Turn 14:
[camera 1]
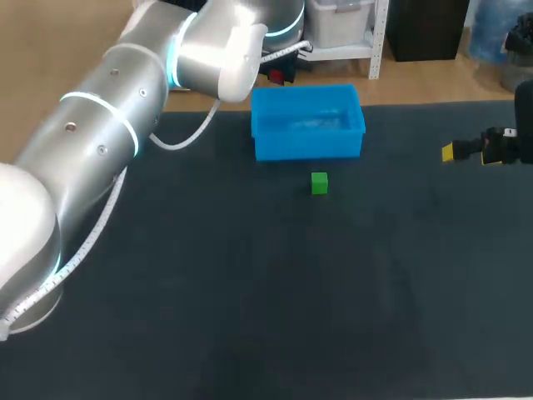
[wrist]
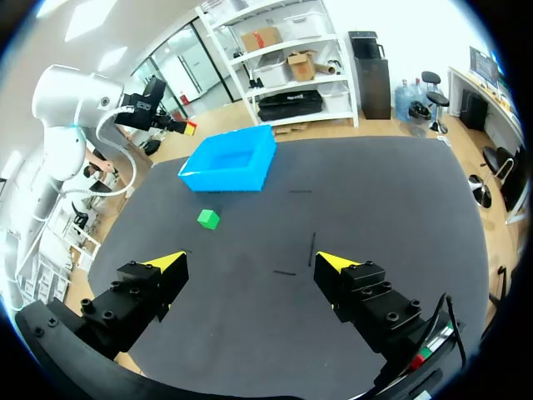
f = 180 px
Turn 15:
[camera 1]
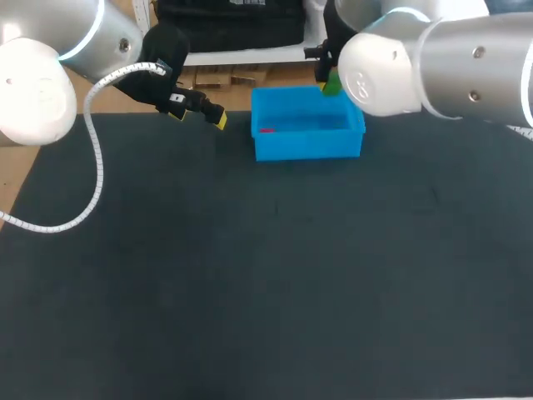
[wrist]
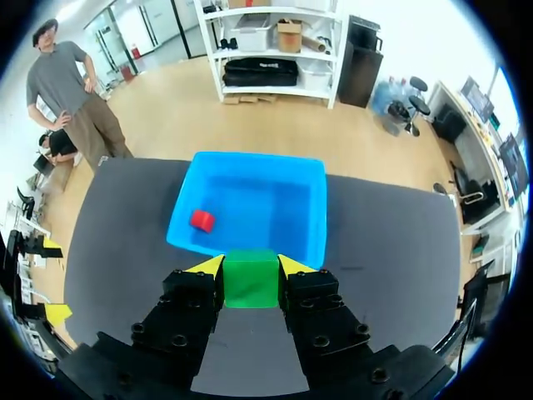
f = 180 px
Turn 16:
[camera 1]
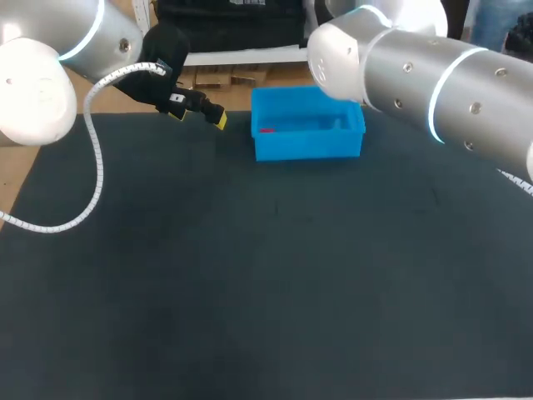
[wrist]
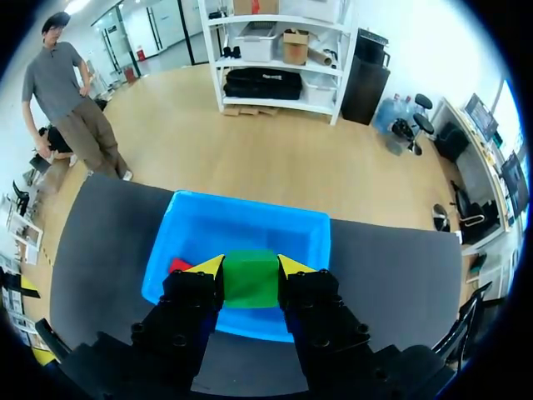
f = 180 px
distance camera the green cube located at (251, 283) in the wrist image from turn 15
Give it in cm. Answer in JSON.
{"value_cm": 9.8}
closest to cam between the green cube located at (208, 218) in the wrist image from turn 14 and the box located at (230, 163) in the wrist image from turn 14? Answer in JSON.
{"value": "green cube"}
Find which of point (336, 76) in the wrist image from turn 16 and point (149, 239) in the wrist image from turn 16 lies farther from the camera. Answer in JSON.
{"value": "point (336, 76) in the wrist image from turn 16"}
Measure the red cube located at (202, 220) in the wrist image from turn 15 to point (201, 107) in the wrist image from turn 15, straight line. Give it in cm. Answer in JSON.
{"value_cm": 175.8}
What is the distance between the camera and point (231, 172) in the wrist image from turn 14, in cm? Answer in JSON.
{"value_cm": 35.9}
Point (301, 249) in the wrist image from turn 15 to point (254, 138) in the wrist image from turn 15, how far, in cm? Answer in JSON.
{"value_cm": 122.7}
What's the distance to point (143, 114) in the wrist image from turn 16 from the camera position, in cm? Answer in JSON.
{"value_cm": 180.6}
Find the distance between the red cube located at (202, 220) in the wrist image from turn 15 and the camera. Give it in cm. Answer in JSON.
{"value_cm": 28.4}
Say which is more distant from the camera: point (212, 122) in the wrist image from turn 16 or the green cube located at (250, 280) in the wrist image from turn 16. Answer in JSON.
{"value": "point (212, 122) in the wrist image from turn 16"}
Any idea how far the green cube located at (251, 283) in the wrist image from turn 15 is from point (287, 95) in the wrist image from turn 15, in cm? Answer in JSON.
{"value_cm": 189.7}
